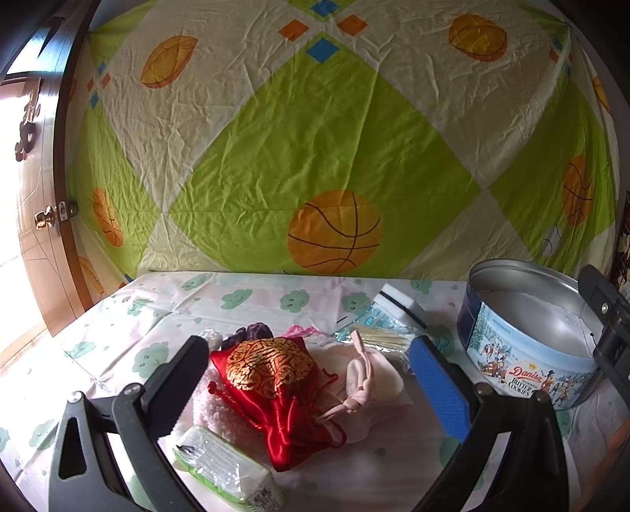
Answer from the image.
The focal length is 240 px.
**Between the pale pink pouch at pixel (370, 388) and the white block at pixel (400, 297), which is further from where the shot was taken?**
the white block

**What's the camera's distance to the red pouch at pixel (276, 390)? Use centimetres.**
13.9 centimetres

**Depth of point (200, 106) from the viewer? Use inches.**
11.9 inches

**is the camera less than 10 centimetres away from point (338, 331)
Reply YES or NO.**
NO

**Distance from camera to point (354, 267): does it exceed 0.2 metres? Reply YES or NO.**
YES

